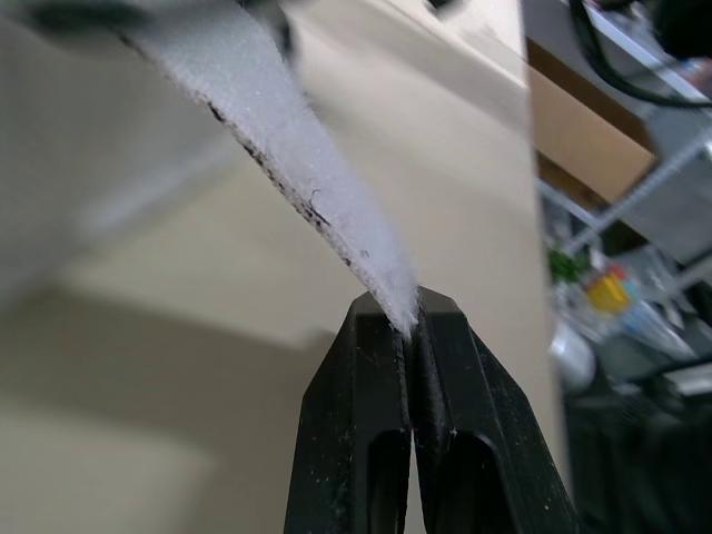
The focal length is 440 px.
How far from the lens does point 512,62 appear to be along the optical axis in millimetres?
342

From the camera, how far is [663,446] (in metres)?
0.238

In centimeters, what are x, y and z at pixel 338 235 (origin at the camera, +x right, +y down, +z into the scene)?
(-0.3, -0.5, 6.8)

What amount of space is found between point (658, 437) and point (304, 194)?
273 mm

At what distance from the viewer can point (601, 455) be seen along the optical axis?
251mm

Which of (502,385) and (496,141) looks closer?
(502,385)

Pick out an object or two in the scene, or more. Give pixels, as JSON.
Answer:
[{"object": "strap", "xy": [299, 167]}]

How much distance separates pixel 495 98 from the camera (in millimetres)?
279

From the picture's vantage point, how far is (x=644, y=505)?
22.4 cm

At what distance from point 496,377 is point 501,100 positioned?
257 millimetres

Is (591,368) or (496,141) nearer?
(496,141)

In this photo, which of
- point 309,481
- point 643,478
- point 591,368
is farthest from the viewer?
point 591,368

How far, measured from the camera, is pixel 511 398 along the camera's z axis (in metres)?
0.066

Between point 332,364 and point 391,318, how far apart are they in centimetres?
1.2

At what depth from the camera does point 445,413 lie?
0.061m

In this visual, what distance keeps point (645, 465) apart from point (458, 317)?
235 millimetres

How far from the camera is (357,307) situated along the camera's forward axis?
7.6cm

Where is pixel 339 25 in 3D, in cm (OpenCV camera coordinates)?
(-0.9, -13.5, 24.0)
